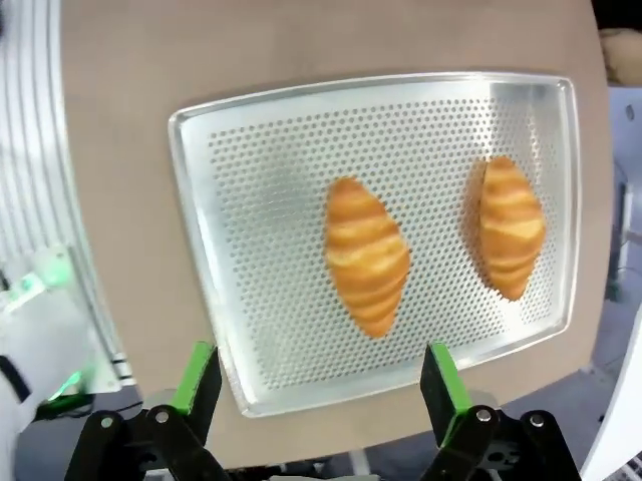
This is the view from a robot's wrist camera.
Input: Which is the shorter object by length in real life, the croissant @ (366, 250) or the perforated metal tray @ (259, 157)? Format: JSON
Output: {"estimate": "croissant"}
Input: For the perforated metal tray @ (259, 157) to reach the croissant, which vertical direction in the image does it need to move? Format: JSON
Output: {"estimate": "down"}
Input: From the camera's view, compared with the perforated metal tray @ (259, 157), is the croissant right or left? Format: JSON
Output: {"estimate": "right"}
